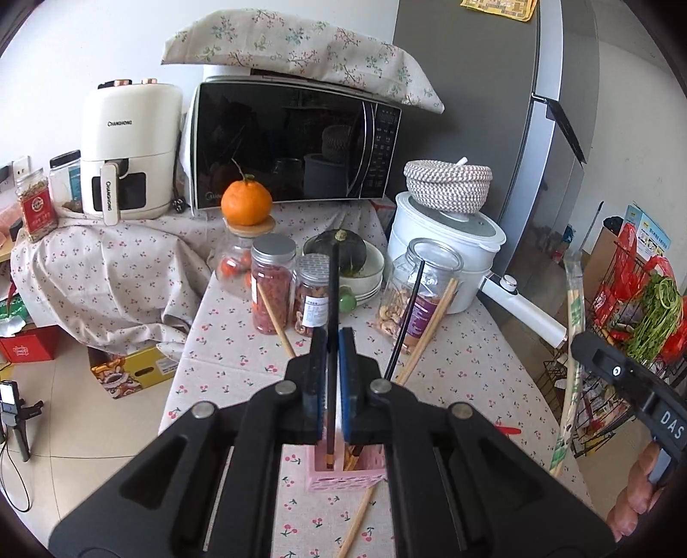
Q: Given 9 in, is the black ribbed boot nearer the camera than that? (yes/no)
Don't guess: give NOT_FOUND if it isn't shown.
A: NOT_FOUND
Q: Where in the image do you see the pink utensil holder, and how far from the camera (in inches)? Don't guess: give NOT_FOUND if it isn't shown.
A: (x=344, y=474), 6.1 in
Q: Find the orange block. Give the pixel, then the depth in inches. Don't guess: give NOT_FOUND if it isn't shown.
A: NOT_FOUND
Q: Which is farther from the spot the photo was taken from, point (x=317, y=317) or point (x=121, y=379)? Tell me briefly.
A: Point (x=121, y=379), by depth.
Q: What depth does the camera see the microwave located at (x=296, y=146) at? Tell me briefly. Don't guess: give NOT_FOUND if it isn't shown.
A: Roughly 18.7 in.
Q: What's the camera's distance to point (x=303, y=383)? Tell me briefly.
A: 3.2 in or so.
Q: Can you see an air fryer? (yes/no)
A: yes
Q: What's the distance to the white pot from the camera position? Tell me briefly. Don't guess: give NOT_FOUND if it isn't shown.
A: Estimated at 16.3 in.
